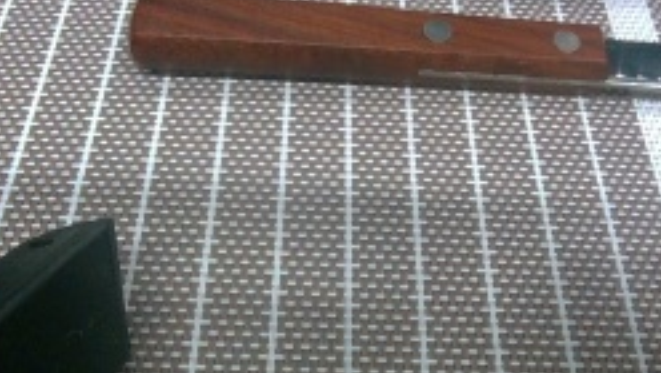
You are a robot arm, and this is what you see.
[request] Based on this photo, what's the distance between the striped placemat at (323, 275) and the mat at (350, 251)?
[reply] around 0.7 cm
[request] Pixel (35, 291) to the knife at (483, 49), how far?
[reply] around 9.5 cm
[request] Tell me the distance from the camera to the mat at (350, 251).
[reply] around 10.5 cm
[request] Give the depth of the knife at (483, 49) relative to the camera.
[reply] around 12.2 cm
